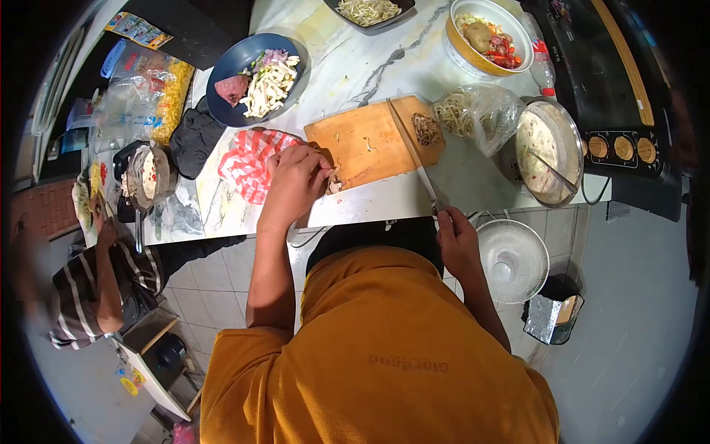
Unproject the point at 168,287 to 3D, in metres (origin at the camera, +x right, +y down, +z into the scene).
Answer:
(-1.844, 0.570, 1.582)

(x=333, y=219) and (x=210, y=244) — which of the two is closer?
(x=333, y=219)

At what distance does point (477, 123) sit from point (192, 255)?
1220 mm

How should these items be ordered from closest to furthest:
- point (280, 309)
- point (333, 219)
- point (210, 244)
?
point (280, 309) → point (333, 219) → point (210, 244)

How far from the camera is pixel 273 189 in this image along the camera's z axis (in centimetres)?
31.9

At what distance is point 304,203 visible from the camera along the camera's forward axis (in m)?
0.324

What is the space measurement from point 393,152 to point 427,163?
65 mm

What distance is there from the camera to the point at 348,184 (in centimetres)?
39.1

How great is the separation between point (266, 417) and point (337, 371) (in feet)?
0.277

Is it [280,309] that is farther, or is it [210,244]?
[210,244]

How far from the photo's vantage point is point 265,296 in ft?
1.086

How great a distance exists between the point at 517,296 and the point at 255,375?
121.0cm

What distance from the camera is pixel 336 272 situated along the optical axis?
41.7 centimetres

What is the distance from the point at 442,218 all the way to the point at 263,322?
0.338 metres

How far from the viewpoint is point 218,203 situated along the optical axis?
0.419 m

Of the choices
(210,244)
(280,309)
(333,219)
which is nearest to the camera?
(280,309)

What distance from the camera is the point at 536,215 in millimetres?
2019

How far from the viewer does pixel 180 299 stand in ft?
5.334

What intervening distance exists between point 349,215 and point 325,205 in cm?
4.8

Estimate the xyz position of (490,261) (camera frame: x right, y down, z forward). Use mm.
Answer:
(692, 173, 1042)

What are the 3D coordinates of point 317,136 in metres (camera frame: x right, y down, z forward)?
(-0.070, -0.161, 0.370)

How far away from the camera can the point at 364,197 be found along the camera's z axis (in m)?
0.410
